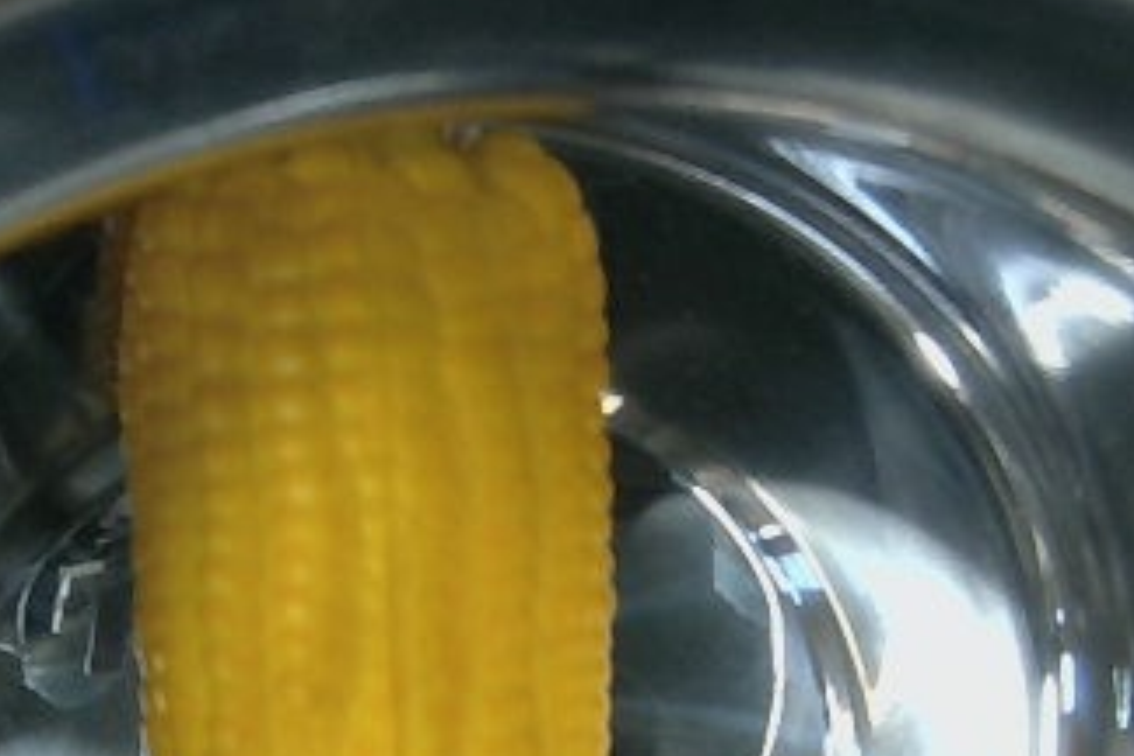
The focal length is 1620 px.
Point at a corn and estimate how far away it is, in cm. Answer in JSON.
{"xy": [365, 313], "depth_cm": 15.1}
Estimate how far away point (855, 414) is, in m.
0.20
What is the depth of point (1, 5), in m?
0.10
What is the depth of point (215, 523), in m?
0.16
